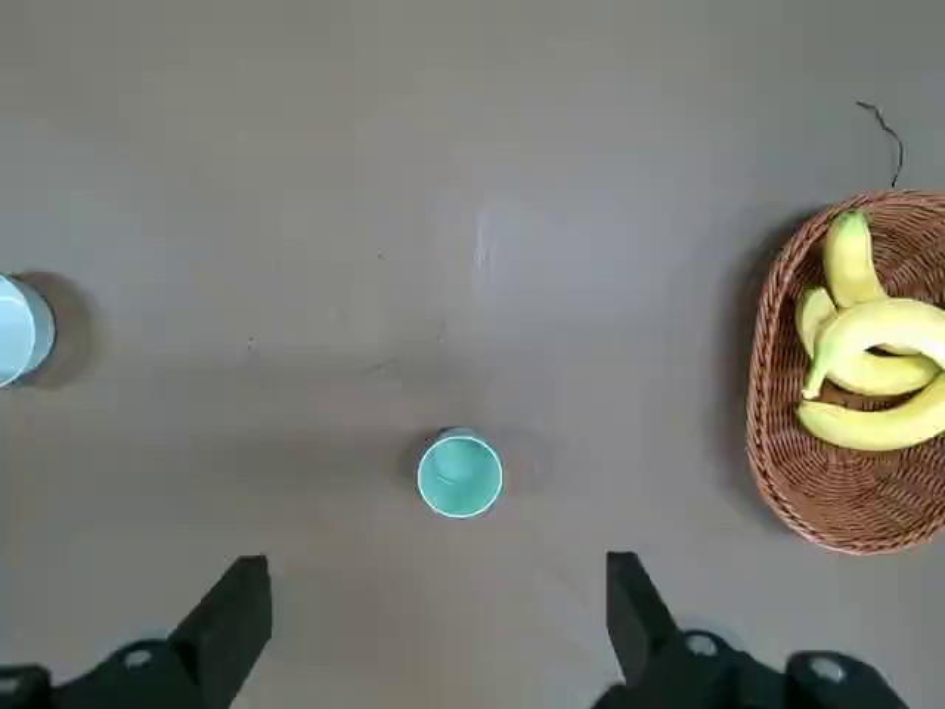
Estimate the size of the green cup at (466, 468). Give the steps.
Real size ≈ 8.2 cm
Endpoints: (433, 509), (487, 443)
Size in pixels = √((487 - 433)² + (509 - 443)²) = 85 px
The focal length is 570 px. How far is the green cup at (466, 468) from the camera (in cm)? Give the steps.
Depth = focal length · real size / size in pixels = 570 · 8.2 / 85 = 55.0 cm
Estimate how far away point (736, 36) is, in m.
0.566
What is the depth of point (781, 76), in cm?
57.1
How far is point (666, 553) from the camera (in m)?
0.619
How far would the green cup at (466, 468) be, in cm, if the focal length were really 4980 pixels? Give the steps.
Depth = focal length · real size / size in pixels = 4980 · 8.2 / 85 = 480.4 cm
